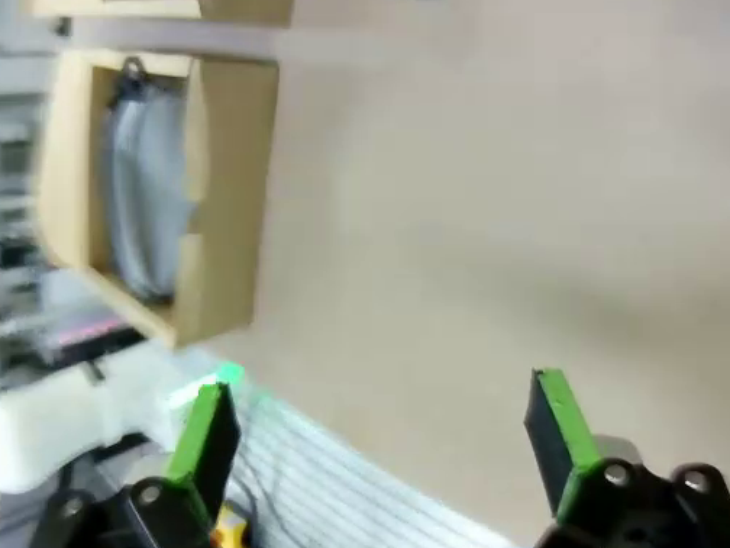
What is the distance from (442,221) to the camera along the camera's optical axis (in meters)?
0.347

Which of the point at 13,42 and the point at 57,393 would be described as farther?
the point at 13,42

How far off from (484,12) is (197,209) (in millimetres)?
251

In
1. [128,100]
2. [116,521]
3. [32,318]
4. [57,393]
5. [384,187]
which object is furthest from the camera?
[32,318]

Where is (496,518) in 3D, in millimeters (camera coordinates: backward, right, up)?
(-366, 101, -187)

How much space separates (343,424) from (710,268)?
314 mm

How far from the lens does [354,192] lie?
386 millimetres

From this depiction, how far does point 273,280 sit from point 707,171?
35.1cm

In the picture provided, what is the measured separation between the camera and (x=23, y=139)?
2114mm

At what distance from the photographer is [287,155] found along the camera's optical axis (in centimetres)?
42.1

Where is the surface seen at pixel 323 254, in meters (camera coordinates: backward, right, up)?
(-0.417, -0.033, 0.015)

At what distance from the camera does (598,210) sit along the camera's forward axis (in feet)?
0.927

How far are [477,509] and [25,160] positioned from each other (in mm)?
2543

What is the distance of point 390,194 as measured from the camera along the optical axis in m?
0.368

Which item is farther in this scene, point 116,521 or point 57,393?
point 57,393

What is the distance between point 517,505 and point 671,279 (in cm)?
19.8

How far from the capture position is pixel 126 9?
380mm

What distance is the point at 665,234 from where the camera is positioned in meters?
0.261

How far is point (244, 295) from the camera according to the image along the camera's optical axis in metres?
0.468

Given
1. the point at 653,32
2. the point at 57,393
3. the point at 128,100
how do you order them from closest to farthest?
the point at 653,32 → the point at 128,100 → the point at 57,393

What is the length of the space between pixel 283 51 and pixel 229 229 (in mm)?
154

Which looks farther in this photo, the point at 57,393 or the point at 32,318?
the point at 32,318

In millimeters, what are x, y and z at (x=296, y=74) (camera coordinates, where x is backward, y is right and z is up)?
(-397, -54, 158)
